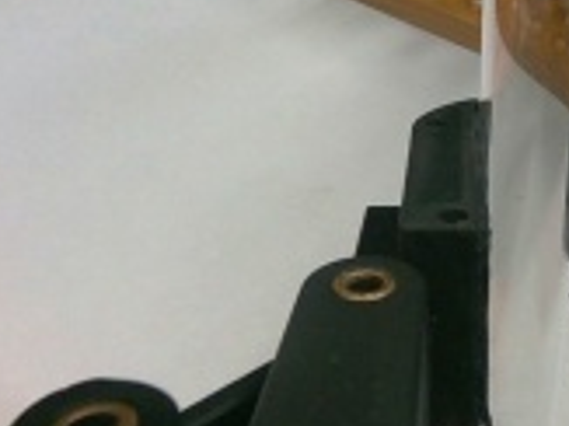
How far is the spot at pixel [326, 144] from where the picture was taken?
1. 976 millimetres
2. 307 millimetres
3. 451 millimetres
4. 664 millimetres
2. 307 millimetres
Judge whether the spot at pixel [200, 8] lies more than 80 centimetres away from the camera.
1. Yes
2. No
2. No
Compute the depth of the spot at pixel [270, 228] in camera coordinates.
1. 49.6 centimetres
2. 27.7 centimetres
2. 27.7 centimetres
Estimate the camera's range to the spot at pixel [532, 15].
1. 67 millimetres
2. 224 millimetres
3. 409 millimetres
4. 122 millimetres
1. 67 millimetres
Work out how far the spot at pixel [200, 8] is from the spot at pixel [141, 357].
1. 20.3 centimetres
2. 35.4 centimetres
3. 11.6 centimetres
1. 20.3 centimetres
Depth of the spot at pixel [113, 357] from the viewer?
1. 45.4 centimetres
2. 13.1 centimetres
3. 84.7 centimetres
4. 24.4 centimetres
4. 24.4 centimetres
